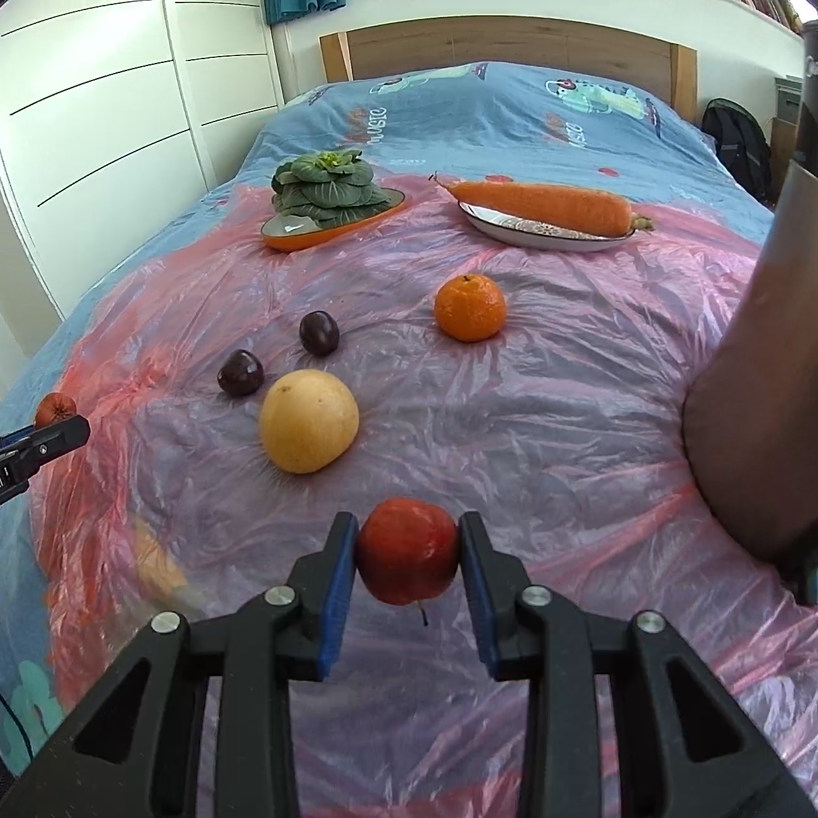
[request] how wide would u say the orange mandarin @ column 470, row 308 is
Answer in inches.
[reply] I'd put it at 1.8 in.
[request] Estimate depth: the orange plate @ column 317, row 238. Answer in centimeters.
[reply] Looks like 34.2 cm.
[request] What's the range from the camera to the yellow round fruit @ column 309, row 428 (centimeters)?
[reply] The depth is 17.5 cm.
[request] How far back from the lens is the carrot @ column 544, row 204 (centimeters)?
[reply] Somewhere near 31.4 cm.
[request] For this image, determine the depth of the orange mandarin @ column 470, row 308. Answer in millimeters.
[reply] It's about 219 mm away.
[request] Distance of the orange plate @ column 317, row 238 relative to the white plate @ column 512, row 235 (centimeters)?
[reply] About 18.5 cm apart.
